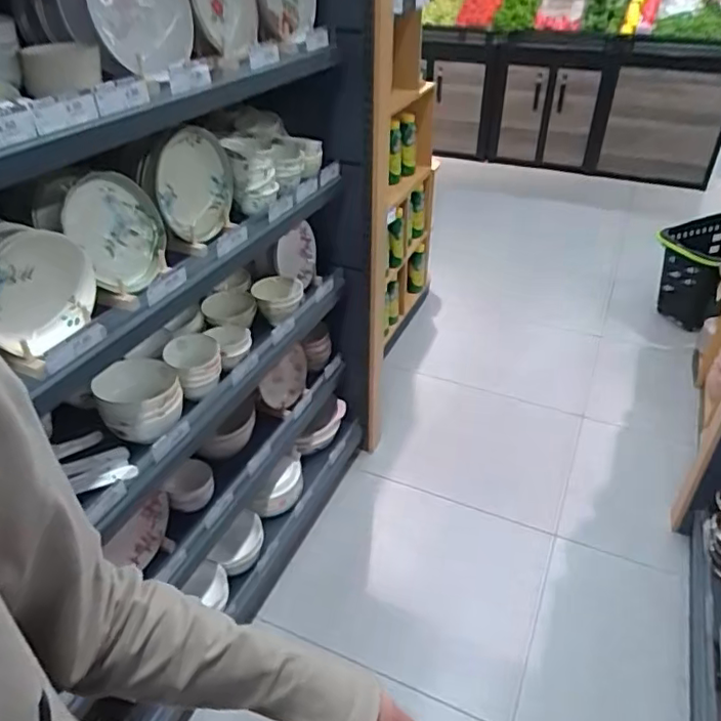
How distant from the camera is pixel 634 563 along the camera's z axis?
1764 millimetres

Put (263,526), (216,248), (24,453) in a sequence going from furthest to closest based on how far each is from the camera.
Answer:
(263,526) → (216,248) → (24,453)

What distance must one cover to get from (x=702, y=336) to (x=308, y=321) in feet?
5.788

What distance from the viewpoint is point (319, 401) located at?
1.860 metres

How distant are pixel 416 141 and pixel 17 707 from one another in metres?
2.422

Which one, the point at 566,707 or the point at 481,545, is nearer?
the point at 566,707

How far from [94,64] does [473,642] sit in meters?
1.623

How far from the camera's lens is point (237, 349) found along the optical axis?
1311mm

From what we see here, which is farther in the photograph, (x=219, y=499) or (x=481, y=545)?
(x=481, y=545)

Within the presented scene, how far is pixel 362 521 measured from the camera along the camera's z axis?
77.20 inches

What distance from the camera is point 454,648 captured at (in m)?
1.613

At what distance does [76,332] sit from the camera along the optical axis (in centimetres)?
87.1

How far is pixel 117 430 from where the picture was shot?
1.097 meters

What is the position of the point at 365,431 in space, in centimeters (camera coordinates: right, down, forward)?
(1.6, 25.4, 209.6)

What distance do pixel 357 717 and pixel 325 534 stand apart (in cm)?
144.3

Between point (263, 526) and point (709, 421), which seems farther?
point (709, 421)

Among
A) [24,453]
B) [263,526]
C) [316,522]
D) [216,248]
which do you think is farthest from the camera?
[316,522]

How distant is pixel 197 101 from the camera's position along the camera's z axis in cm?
97.2

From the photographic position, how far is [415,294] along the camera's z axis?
289.5 cm

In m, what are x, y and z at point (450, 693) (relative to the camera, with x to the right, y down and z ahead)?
(0.226, 0.841, 1.482)

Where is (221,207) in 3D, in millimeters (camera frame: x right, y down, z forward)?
(-290, -320, 1226)

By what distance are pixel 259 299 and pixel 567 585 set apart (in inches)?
48.34

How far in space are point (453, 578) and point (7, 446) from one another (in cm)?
178.8
